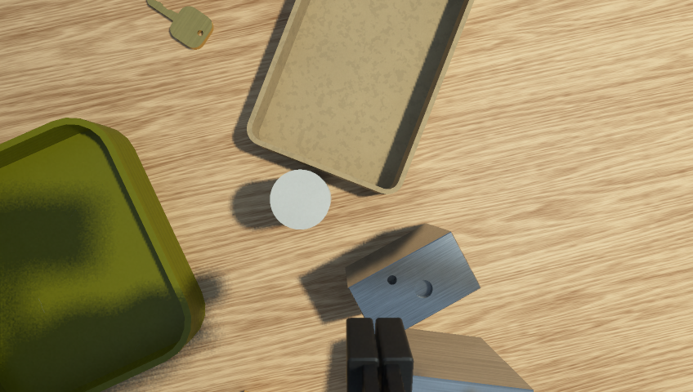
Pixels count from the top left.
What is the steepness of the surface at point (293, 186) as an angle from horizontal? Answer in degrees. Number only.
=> 0
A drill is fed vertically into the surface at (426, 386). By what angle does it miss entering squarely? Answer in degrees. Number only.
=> 0
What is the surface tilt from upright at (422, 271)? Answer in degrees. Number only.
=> 90
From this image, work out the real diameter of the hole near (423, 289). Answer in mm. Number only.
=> 10
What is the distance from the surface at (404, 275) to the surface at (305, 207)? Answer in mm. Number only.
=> 67
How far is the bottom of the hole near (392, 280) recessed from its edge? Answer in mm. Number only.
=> 7
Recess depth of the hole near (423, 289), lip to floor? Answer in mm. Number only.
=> 4
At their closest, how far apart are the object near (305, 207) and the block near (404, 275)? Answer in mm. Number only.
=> 39
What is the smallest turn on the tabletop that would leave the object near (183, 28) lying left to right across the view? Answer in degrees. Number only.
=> 34
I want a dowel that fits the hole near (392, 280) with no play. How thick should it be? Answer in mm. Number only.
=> 5
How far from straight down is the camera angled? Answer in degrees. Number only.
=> 2
